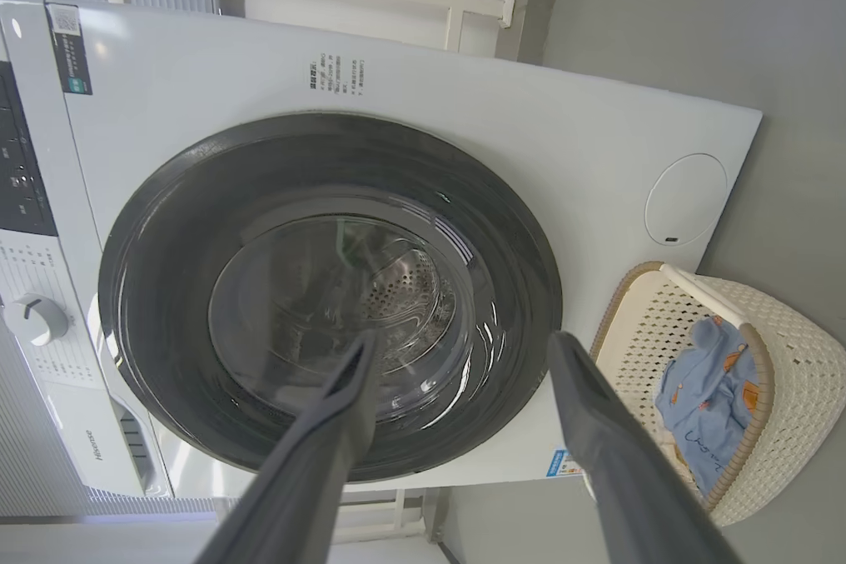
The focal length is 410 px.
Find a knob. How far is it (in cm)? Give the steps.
Position in the image: (35, 319)
Opposite edges: (25, 295), (47, 343)
Apparent size = sqrt((47 - 25)**2 + (343 - 295)**2) = 53 px
True size ~ 5.3 cm
Distance from the camera = focal length * true size / apparent size = 410 * 5.3 / 53 = 41.0 cm
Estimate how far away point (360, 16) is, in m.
1.098
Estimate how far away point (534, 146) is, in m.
0.415
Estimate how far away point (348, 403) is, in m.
0.083
